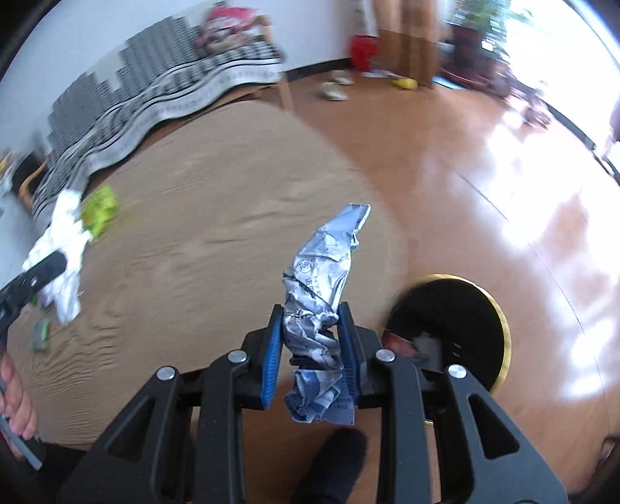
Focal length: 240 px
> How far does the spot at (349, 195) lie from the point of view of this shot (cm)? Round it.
22cm
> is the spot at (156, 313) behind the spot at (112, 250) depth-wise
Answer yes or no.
no
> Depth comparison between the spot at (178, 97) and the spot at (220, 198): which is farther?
the spot at (178, 97)
